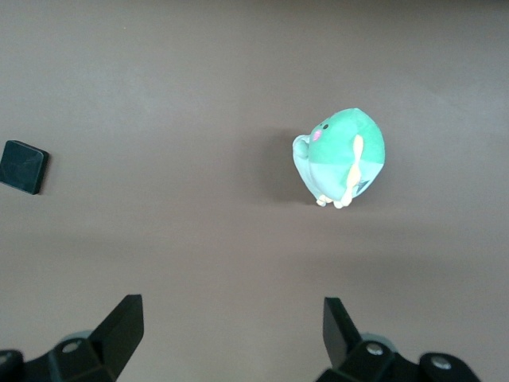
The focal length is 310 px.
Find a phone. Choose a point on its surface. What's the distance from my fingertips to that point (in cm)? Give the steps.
Where the fingertips would meet: pixel (236, 304), depth ~ 16.4 cm
Phone: pixel (23, 167), depth ~ 57.2 cm
Forward = object depth - fingertip depth = 57.2 - 16.4 = 40.8 cm
Right of the fingertips ~ -42.7 cm
Down from the fingertips ~ -10.6 cm
Straight-line distance = sqrt(forward**2 + right**2 + down**2) = sqrt(40.8**2 + (-42.7)**2 + (-10.6)**2) = 60.0 cm
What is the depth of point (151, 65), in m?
0.557
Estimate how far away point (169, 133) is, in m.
0.573
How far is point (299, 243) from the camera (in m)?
0.596
